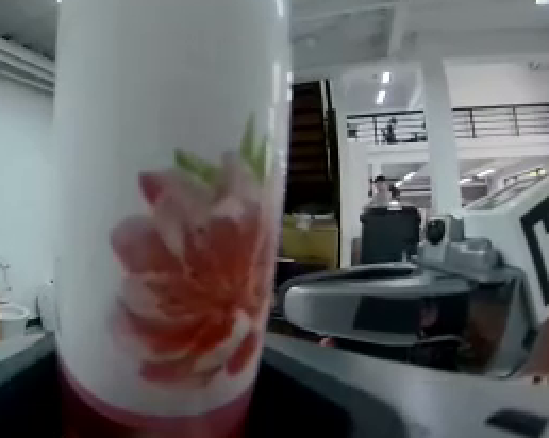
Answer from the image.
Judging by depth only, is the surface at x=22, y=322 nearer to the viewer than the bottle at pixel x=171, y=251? No
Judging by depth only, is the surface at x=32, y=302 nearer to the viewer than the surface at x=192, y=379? No
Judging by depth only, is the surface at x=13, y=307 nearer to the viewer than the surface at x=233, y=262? No
